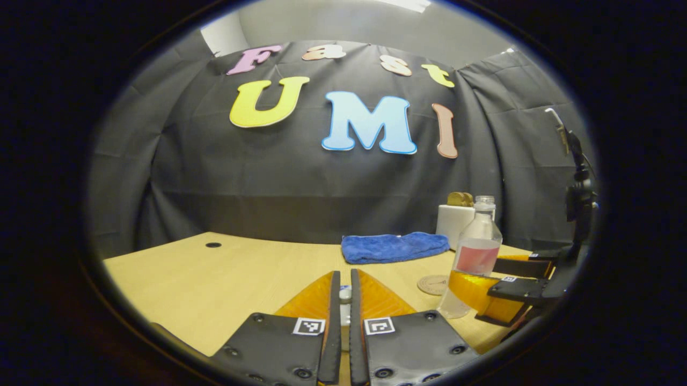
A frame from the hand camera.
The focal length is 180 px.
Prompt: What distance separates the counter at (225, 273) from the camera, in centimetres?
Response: About 28.4 centimetres.

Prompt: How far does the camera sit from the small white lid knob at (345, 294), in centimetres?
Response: 10.0 centimetres.

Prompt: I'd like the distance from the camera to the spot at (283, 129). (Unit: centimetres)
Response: Around 58.1 centimetres.

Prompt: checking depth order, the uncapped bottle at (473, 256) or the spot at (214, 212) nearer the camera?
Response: The uncapped bottle at (473, 256), by the look of it.

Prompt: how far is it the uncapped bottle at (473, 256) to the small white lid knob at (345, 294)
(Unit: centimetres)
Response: Straight line: 15.8 centimetres.

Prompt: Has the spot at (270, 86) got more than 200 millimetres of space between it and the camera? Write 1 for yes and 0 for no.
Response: 1

